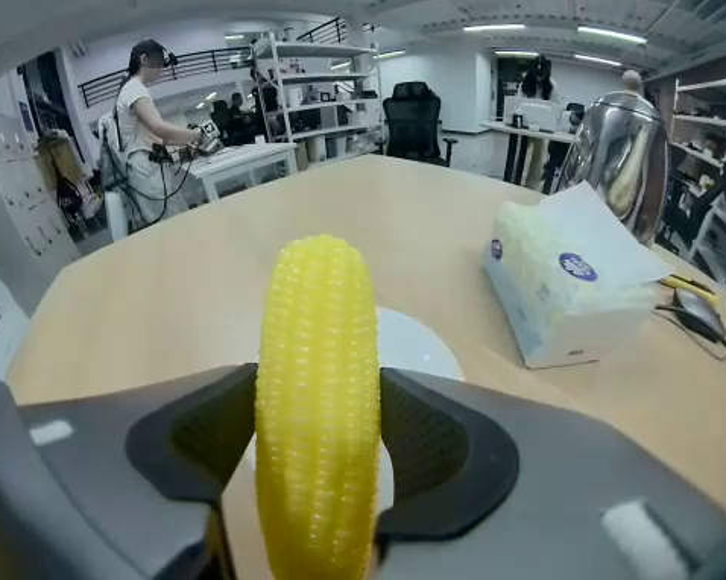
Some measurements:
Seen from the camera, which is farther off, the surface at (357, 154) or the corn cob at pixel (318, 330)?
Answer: The surface at (357, 154) is further away.
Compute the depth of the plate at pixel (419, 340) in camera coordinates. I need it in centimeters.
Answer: Around 18.4 centimeters.
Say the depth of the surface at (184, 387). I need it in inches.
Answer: 2.4 inches.
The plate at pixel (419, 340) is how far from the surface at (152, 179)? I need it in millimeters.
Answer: ~1427 millimeters
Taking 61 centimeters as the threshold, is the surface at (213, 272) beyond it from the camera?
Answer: no
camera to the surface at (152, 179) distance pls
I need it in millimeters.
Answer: Roughly 802 millimeters.
